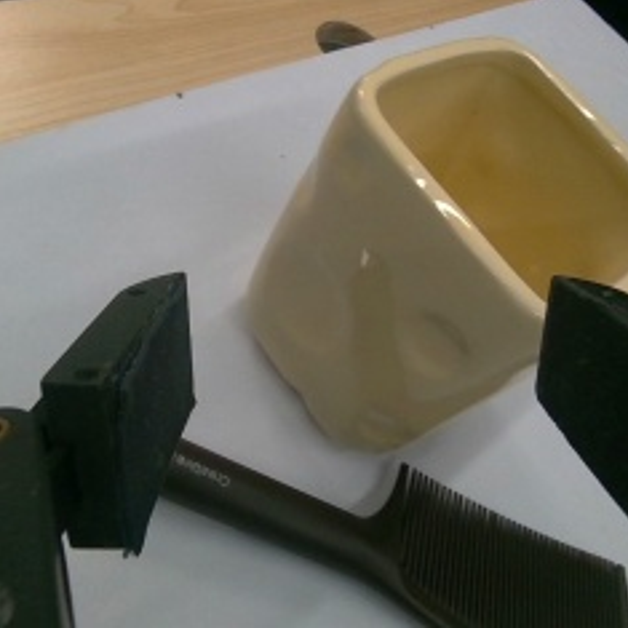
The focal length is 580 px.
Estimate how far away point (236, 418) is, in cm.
20.7
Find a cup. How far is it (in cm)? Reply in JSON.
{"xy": [474, 191], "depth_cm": 20.6}
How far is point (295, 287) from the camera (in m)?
0.18
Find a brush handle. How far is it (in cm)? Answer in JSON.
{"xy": [215, 487], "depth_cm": 17.7}
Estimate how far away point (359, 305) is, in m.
0.16
